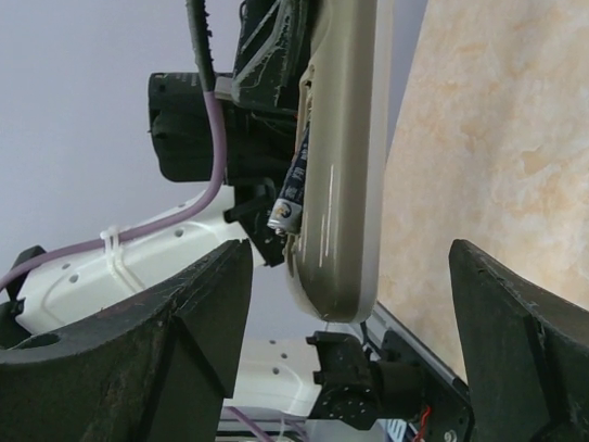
Question: How far in the gripper's pointing direction does the remote control @ <354, 84> lie beyond the fingertips (centimetres)?
Answer: It's 2.6 centimeters.

Question: how far ahead along the gripper direction is the battery @ <285, 198>
Use centimetres.
Answer: 1.1 centimeters from the fingertips.

Question: pointing line of jaws within 0.9 centimeters of the battery @ <285, 198>
Answer: No.

Question: Which way is the remote control @ <354, 84> from the fingertips, left or right, and how far (centimetres)?
Answer: 0.2 centimeters to the right, more or less.

